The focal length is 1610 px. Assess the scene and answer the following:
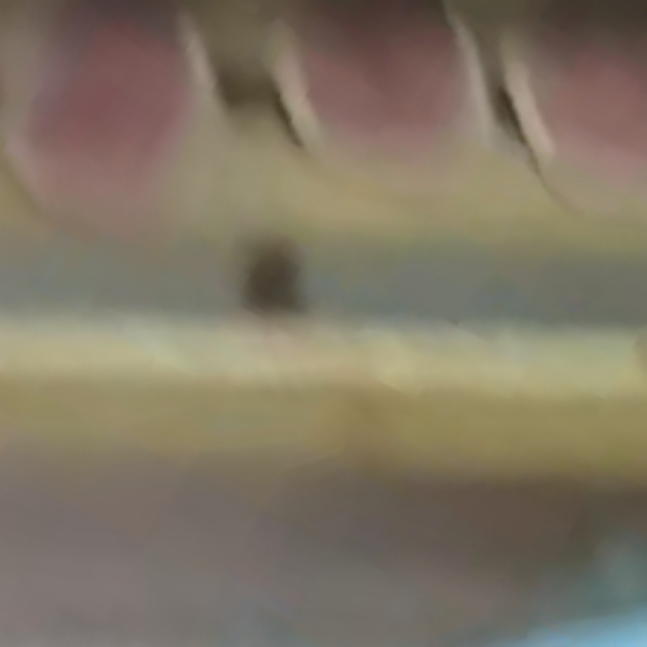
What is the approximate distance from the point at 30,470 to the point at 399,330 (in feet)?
1.34

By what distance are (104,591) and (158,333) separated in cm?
37.2

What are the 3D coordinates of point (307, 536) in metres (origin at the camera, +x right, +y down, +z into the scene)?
(-0.008, 0.110, 0.823)

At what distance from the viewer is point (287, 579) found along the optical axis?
32.29 inches

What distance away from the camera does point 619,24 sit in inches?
23.53

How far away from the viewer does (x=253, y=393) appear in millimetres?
501

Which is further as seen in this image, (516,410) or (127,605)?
(127,605)

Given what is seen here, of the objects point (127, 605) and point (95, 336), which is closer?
point (95, 336)

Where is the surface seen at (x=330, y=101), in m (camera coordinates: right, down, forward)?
(0.003, -0.079, 0.580)

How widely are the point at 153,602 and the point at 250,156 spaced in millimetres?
348

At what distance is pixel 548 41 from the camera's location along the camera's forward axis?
594mm

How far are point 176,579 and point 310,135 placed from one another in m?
0.34

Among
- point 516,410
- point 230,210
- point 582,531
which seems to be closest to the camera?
point 516,410

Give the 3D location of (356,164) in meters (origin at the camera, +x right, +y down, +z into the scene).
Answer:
(0.012, -0.055, 0.563)

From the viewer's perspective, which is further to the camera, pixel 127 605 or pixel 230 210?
pixel 127 605

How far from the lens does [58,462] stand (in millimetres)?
862

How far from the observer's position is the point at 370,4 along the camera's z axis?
61.1 centimetres

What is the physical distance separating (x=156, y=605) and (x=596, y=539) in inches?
9.13

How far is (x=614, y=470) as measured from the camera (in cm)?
50.3

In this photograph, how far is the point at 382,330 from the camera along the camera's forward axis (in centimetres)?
50.2

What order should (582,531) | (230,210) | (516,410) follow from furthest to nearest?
(582,531) > (230,210) > (516,410)

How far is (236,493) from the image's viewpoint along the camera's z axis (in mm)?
845

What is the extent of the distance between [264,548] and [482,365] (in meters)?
0.36
